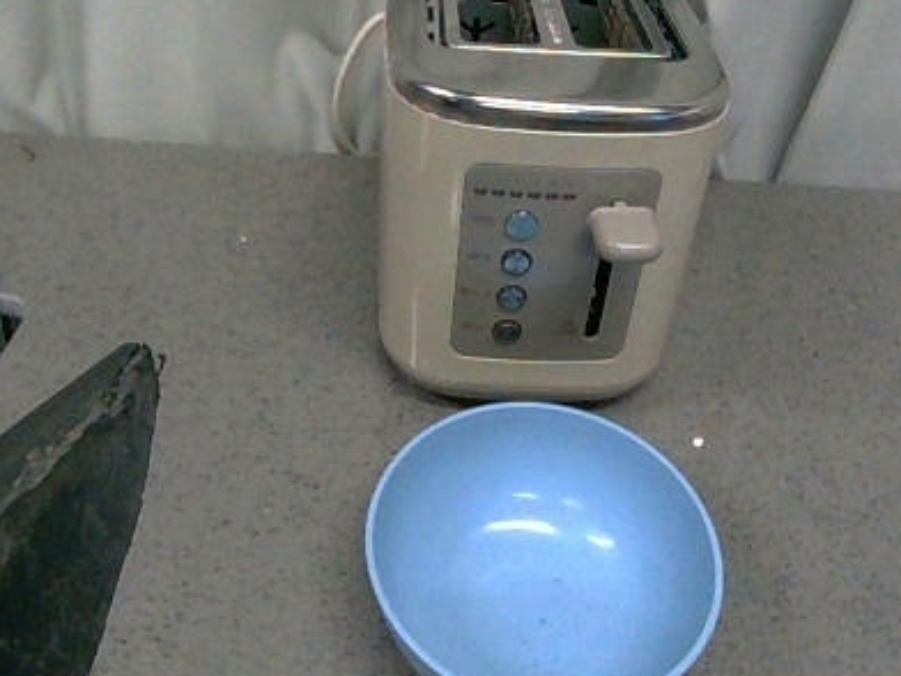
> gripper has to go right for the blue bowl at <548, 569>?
yes
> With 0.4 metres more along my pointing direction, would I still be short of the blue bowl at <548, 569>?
no
